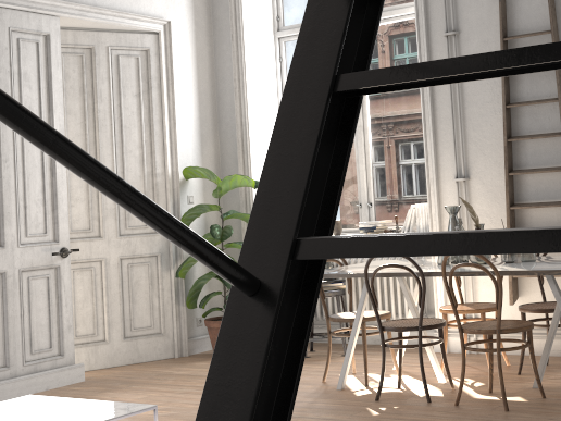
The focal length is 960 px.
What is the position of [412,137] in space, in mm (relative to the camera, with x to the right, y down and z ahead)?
(1153, -635, 8350)

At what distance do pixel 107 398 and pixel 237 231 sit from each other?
251 cm

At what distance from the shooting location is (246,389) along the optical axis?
1.14 metres

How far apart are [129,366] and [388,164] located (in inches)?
110

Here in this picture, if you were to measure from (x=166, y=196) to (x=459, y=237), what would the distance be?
745cm

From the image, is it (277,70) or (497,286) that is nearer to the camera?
(497,286)

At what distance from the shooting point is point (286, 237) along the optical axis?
121 centimetres

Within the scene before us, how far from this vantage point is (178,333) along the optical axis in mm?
8469

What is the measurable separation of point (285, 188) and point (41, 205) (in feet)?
21.1

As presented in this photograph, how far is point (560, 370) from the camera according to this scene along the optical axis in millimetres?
6547

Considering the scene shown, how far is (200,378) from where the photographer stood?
733cm

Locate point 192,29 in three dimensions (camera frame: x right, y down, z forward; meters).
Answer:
(-0.80, -1.65, 8.78)

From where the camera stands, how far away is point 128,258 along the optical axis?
8277 mm

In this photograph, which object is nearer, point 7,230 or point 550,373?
point 550,373

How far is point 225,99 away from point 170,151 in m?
0.83

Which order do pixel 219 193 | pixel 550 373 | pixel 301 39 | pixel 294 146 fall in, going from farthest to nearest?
pixel 219 193, pixel 550 373, pixel 301 39, pixel 294 146

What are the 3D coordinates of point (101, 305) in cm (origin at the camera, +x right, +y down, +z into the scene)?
(-147, 77, 815)

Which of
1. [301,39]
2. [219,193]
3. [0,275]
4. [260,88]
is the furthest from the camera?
[260,88]

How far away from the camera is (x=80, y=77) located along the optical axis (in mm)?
8102

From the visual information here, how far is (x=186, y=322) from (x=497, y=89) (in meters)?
3.33

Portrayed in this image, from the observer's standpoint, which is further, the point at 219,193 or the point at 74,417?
the point at 219,193

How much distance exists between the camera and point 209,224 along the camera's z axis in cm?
885

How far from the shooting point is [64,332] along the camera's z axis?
7.51 metres
